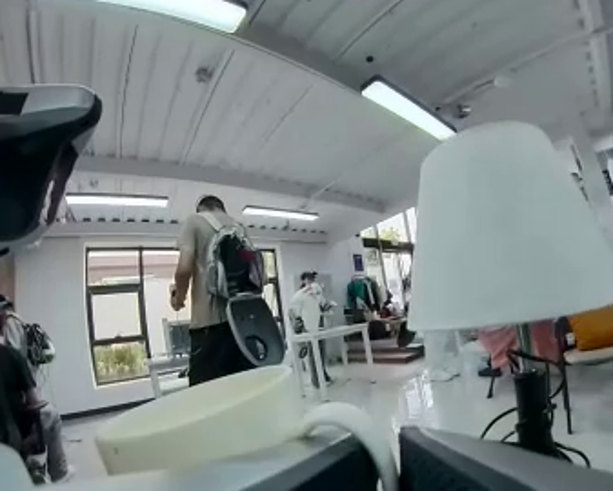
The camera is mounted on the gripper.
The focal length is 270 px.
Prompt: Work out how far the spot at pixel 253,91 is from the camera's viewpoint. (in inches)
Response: Depth: 98.1 in.

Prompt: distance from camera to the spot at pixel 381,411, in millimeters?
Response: Around 2158 mm.

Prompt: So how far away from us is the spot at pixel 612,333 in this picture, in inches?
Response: About 33.3 in from the camera.

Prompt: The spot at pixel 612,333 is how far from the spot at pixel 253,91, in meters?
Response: About 3.314 m apart.

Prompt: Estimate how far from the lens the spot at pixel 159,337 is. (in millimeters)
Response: The depth is 4657 mm.

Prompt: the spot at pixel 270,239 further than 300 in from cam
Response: No

